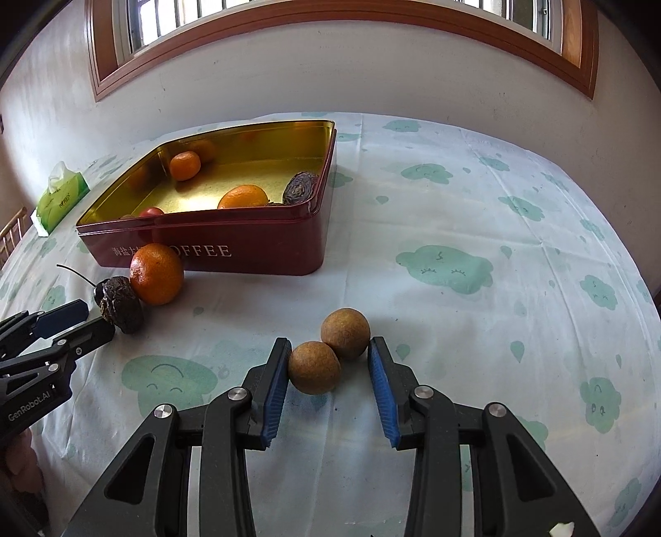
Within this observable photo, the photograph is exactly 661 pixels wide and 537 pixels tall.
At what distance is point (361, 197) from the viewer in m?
0.218

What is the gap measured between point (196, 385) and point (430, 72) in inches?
25.41

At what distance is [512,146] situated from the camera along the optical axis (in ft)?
1.170

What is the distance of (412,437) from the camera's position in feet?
0.205

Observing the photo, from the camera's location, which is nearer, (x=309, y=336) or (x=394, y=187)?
(x=309, y=336)

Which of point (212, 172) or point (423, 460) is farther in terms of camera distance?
point (212, 172)

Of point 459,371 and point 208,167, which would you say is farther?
point 208,167

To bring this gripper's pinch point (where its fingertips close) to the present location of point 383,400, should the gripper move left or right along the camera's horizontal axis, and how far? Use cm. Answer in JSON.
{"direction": "right", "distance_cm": 1.9}

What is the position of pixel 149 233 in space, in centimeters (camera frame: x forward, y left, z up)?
(14.0, 12.3, 3.2)

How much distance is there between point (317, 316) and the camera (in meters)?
0.143

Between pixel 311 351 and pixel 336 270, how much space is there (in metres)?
0.072

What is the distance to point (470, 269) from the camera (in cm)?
16.2

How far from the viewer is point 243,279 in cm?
16.2

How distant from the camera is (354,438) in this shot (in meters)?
0.100

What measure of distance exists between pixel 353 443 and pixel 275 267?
0.364 ft

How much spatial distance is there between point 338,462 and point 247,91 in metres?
0.700

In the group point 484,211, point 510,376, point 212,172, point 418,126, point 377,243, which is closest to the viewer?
point 510,376

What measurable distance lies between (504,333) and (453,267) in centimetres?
5.8

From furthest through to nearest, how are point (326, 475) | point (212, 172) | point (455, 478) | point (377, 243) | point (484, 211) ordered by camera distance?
point (212, 172)
point (484, 211)
point (377, 243)
point (326, 475)
point (455, 478)

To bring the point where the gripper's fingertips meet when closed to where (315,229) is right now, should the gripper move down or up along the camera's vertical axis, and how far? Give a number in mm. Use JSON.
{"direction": "up", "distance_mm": 66}

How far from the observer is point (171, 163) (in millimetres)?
245

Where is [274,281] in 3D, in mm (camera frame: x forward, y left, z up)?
(160, 35, 0)

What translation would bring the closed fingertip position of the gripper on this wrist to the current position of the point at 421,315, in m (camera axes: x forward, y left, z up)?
(0.011, -0.053, 0.016)

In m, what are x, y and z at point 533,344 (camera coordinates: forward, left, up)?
(0.121, -0.132, -0.041)

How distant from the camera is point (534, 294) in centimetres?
14.6

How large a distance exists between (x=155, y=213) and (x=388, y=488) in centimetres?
25.1

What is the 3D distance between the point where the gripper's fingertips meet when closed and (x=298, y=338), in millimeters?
19
